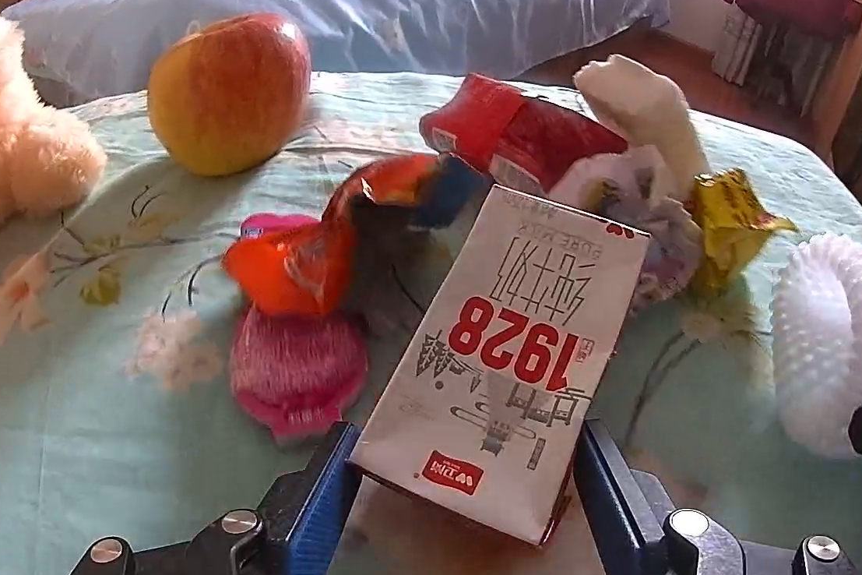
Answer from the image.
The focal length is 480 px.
<question>Need depth of the milk carton from the camera.</question>
<answer>10.6 cm</answer>
<question>Before the grasp: does the milk carton fit within a 8 cm grip aperture? Write 1 for yes and 0 for no.</question>
<answer>1</answer>
<question>How far away does the apple sit from the point where this was shot?</question>
<answer>18.6 cm</answer>
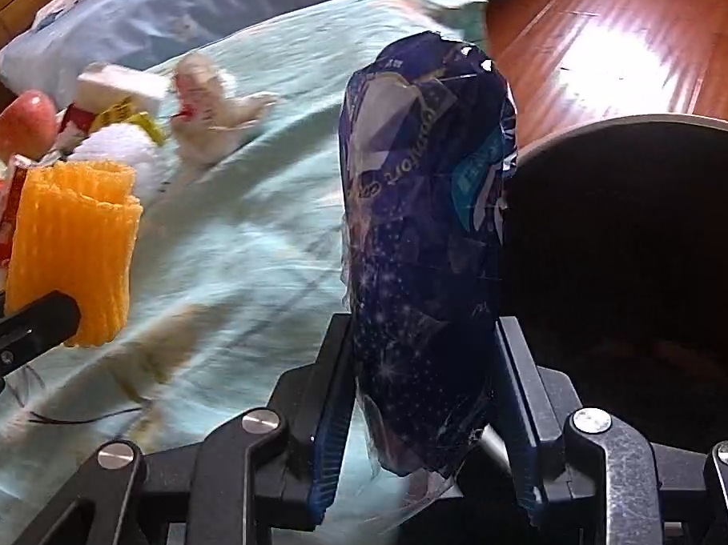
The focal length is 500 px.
<question>Need depth of the round dark bin from the camera.</question>
<answer>27.0 cm</answer>
<question>Before the grasp: does the blue plastic wrapper fit within a 2 cm grip aperture? Write 1 for yes and 0 for no.</question>
<answer>0</answer>
<question>How far away does the blue plastic wrapper sit from the point where this was shot?</question>
<answer>9.5 cm</answer>
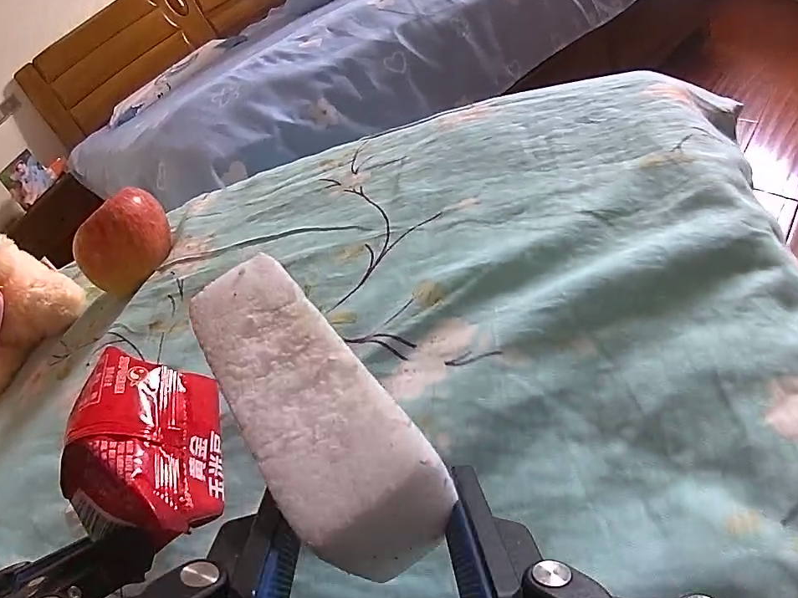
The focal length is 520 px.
<question>Need depth of the white foam block from the camera.</question>
<answer>8.7 cm</answer>
<question>Before the grasp: does the white foam block fit within a 5 cm grip aperture? Write 1 for yes and 0 for no.</question>
<answer>1</answer>
<question>How far away does the red packet at <141, 459> sit from the point where this was shot?</question>
<answer>14.9 cm</answer>
